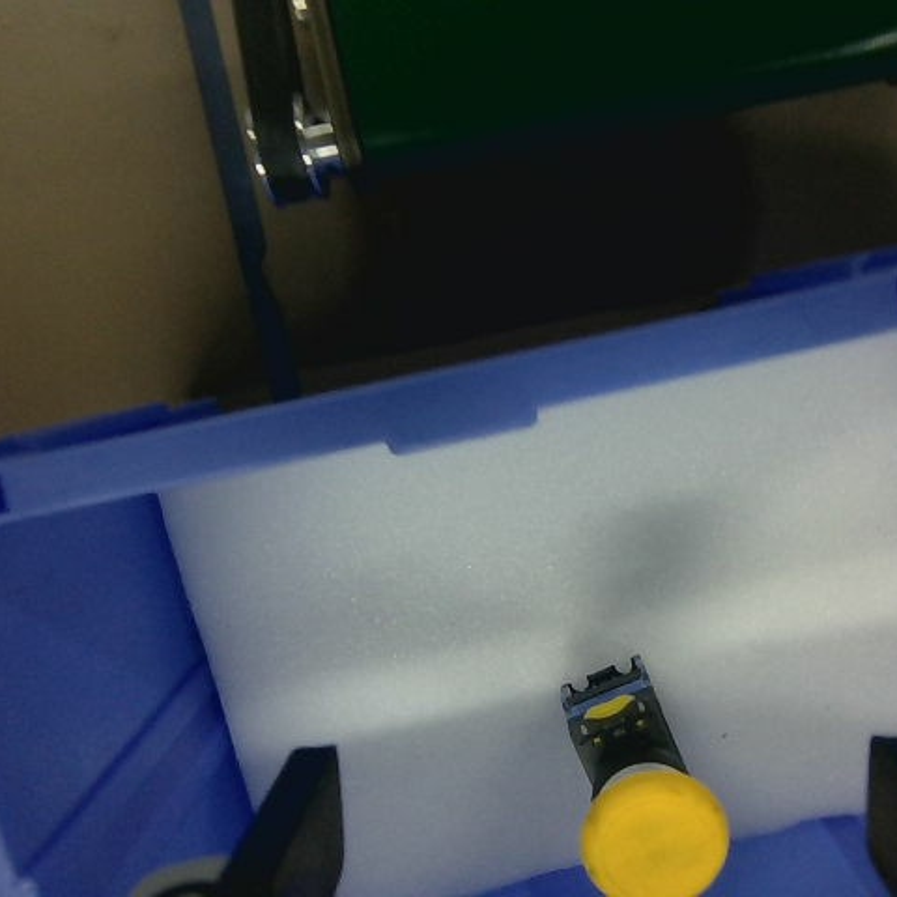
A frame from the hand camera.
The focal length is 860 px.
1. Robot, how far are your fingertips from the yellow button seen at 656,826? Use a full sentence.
Distance from the claw tips to the yellow button seen at 656,826 is estimated at 8.5 centimeters.
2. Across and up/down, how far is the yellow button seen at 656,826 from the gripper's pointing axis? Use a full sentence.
The gripper should go 2.0 centimeters to the right and 4.8 centimeters down.
